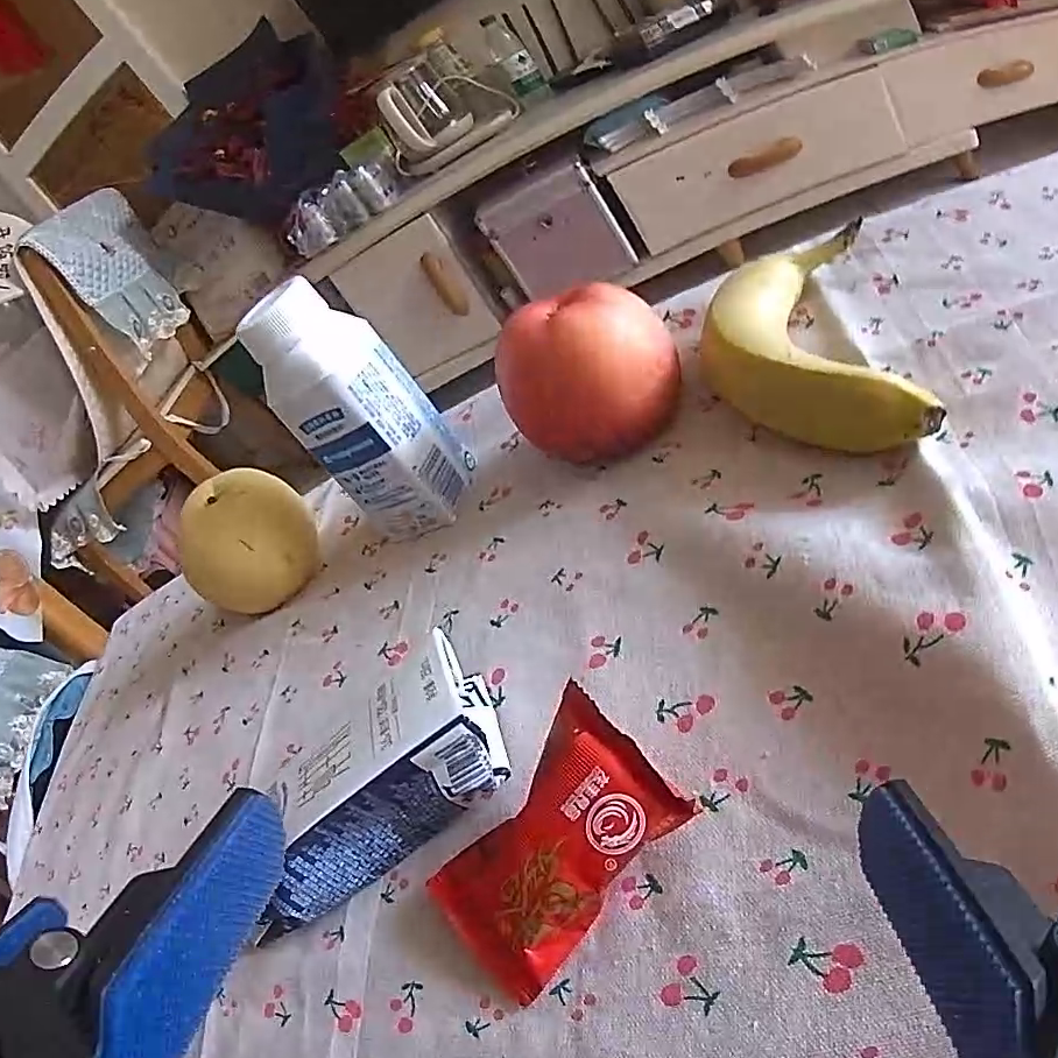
<question>To put the banana where the red apple is, should it go right or left in the photo? Format: JSON</question>
<answer>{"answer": "left"}</answer>
<question>The red apple doesn't move. Which way, right or left, does the white bottle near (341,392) need to travel in the image to reach it? Format: JSON</question>
<answer>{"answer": "right"}</answer>
<question>Judging by the photo, is the banana more to the left or more to the right than the red snack wrapper? Format: JSON</question>
<answer>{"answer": "right"}</answer>
<question>With the gripper camera view in mind, would the red apple be wider than 20 centimeters? Format: JSON</question>
<answer>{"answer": false}</answer>
